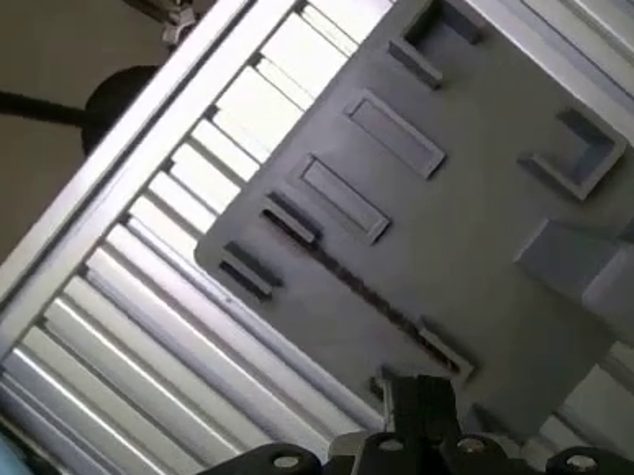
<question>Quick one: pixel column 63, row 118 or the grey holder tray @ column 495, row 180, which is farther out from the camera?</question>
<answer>Pixel column 63, row 118, it's more distant.</answer>
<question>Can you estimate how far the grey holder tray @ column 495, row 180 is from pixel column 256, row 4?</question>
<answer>It comes to 16.8 cm.</answer>
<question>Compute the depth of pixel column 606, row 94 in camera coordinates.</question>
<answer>34.9 cm from the camera.</answer>
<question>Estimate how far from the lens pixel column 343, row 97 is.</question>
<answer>Pixel column 343, row 97 sits about 35.4 cm away.</answer>
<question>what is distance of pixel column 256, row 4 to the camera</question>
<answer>I'd estimate 36.4 cm.</answer>
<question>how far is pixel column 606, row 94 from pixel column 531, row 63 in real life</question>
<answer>It comes to 4.7 cm.</answer>
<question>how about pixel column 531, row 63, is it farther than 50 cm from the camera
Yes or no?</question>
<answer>no</answer>
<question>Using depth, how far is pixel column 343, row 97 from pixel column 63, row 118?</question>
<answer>Just about 67.4 cm.</answer>
